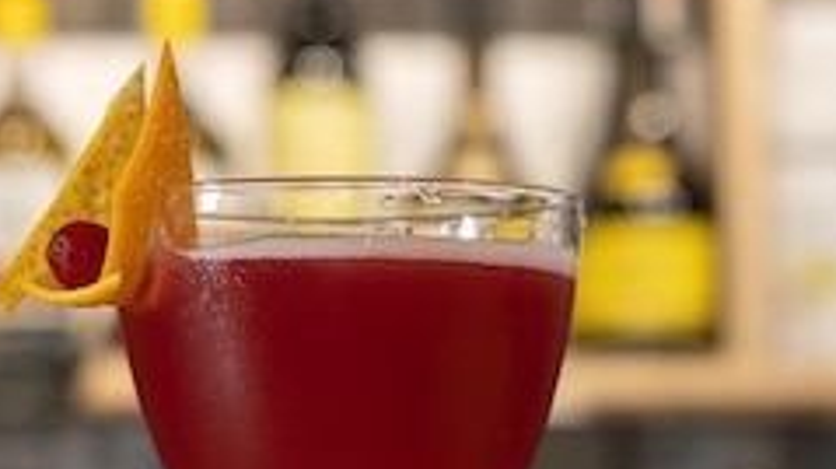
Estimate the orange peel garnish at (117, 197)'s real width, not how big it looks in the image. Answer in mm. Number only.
22
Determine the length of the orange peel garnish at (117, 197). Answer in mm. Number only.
46
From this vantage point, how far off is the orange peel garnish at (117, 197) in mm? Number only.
798
